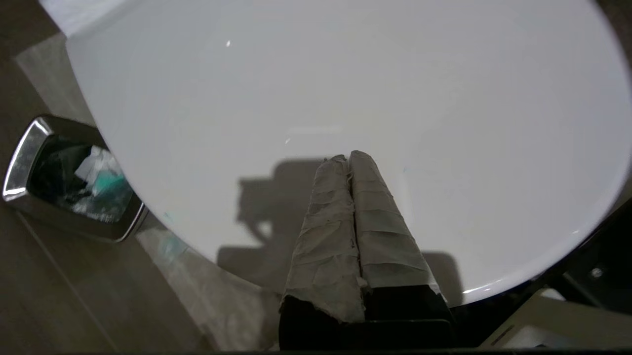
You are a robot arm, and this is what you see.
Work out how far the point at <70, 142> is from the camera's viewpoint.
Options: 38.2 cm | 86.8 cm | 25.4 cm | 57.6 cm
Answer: 57.6 cm
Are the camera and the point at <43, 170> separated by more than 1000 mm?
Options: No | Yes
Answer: No
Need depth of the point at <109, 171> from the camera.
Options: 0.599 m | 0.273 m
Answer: 0.599 m
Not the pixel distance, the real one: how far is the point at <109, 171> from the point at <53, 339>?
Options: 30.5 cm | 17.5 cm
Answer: 30.5 cm
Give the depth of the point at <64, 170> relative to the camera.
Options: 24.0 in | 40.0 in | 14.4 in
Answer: 24.0 in
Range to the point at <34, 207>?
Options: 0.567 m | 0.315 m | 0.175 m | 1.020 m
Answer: 0.567 m
